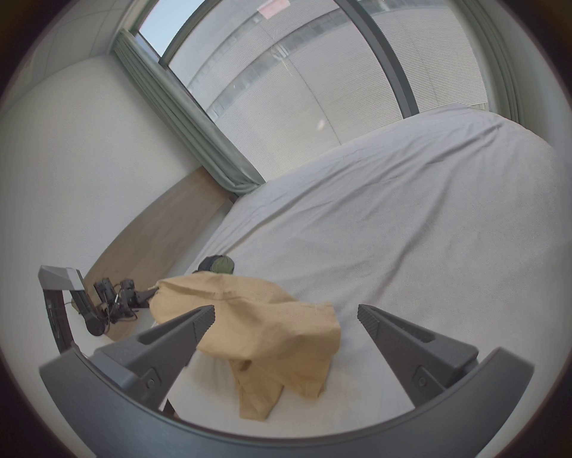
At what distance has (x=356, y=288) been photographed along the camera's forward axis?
256 mm

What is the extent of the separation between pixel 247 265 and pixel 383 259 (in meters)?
0.428

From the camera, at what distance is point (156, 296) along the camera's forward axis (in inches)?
11.32

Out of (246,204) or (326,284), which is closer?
(326,284)

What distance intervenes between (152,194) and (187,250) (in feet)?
1.623

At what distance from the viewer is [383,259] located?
0.854 ft

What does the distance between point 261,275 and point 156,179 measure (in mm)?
1173

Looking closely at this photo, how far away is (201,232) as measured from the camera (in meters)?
1.150

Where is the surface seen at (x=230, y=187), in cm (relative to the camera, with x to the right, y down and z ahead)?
(-50.1, -37.7, 132.4)

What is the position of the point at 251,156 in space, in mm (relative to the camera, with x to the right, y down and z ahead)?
(-305, -640, 1281)

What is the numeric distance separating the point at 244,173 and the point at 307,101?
2.510 feet

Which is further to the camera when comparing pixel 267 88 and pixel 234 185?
pixel 234 185

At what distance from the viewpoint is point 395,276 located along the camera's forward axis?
0.224 m

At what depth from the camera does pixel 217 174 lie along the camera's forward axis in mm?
1255

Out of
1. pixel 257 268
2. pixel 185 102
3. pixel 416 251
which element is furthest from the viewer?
pixel 185 102

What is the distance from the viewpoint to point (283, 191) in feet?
2.853

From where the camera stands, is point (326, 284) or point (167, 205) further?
point (167, 205)

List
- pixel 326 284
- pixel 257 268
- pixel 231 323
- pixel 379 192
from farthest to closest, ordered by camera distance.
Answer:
pixel 257 268, pixel 379 192, pixel 326 284, pixel 231 323

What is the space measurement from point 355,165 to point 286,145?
2.508ft

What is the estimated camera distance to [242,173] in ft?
4.229

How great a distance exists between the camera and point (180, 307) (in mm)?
238

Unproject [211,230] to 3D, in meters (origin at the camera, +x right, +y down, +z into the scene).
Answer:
(-0.625, 0.009, 1.236)

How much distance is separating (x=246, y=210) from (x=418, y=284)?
0.985 metres
